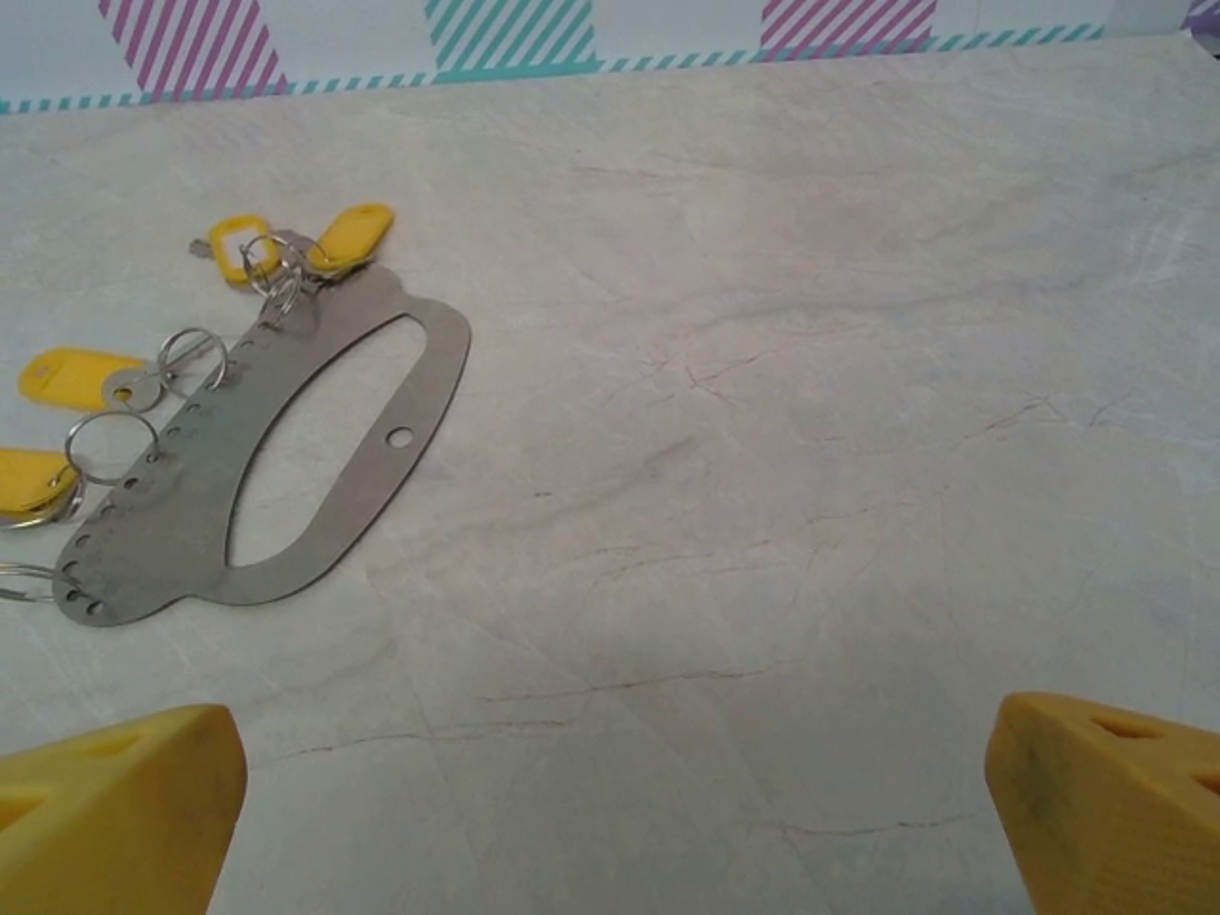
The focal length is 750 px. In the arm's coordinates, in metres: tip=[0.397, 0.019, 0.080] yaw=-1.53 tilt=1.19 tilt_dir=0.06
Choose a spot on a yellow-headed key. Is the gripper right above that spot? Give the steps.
Yellow-headed key: pixel (357, 229)
Spot straight below the gripper: (635, 878)
Gap right in the picture ≈ -0.099 m
Gap up in the picture ≈ 0.223 m
Picture right, in the arm's axes = (cos(yaw), sin(yaw)) = (cos(-1.53), sin(-1.53)) = (0.041, -0.999)
Picture up, in the arm's axes = (-sin(yaw), cos(yaw)) = (0.999, 0.041)
Move = gap right × picture right + gap up × picture up = -0.099 × (0.041, -0.999) + 0.223 × (0.999, 0.041) = (0.219, 0.108) m
Target = tip + move = (0.397, 0.019) + (0.219, 0.108) = (0.616, 0.127) m
Length of the move = √(0.219² + 0.108²) = 0.244 m
Lined up (within 0.02 m)? 0.244 ≥ 0.02, so no
